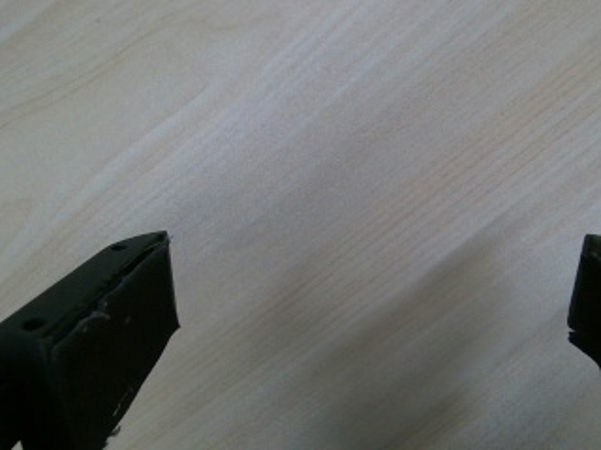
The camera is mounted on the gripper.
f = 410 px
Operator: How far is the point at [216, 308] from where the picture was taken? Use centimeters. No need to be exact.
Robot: About 13cm.
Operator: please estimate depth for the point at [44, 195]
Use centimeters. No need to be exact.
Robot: 15cm, roughly.
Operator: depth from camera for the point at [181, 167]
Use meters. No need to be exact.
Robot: Depth: 0.14m.
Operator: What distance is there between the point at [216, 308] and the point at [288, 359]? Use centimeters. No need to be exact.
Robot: Roughly 3cm.
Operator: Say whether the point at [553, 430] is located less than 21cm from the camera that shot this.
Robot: Yes.
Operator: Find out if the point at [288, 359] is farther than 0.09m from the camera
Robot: Yes.
